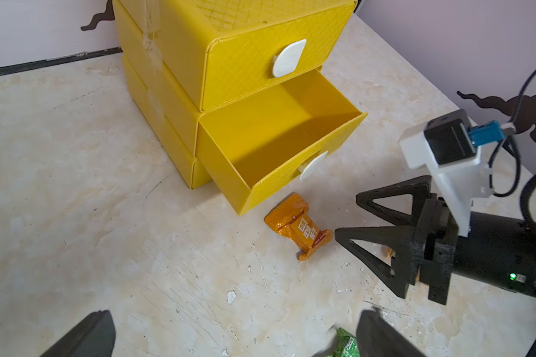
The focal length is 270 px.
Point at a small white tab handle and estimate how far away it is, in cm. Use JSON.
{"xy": [287, 60], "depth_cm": 25.6}
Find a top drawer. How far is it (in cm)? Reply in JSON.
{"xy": [219, 8], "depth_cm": 21.8}
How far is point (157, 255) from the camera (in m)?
0.329
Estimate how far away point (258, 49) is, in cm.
23.0
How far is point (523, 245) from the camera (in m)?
0.210
